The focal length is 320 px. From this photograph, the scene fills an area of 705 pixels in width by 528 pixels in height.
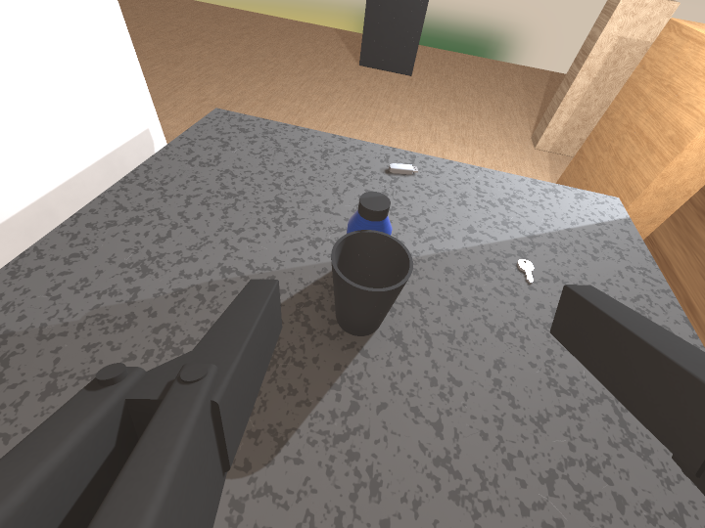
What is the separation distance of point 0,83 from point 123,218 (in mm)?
246

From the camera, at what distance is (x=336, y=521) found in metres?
0.224

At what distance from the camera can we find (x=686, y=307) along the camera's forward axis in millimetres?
504

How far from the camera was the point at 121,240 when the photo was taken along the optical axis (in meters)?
0.371

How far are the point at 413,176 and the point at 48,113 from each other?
56.3 centimetres

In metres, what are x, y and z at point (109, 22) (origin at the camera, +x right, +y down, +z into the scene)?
(-0.403, -0.401, 0.525)

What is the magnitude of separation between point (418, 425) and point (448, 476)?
0.135 feet

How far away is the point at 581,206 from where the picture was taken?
1.731 ft

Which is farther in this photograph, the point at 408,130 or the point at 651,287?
the point at 408,130

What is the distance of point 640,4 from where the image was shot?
5.628ft

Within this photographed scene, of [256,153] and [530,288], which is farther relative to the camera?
[256,153]

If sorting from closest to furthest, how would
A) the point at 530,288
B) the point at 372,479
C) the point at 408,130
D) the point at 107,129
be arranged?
the point at 372,479 < the point at 530,288 < the point at 107,129 < the point at 408,130

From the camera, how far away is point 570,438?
0.916 ft

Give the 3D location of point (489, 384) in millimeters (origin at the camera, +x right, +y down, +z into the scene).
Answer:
(131, 116, 304)

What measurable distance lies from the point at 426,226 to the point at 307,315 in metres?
0.220

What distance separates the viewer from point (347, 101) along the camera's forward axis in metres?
2.566

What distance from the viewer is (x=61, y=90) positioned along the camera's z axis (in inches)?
18.91
